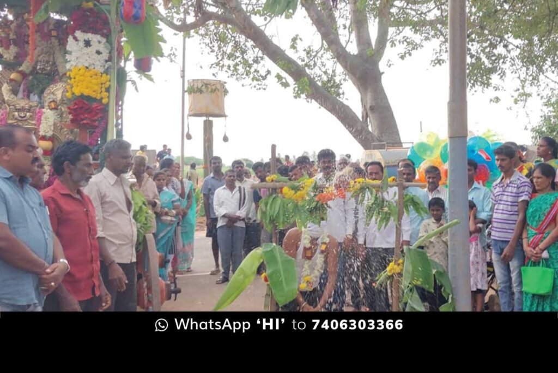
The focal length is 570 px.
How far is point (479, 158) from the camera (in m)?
5.672
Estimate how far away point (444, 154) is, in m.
5.883
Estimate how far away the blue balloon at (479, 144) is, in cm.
584.0
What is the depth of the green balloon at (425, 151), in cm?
671.5
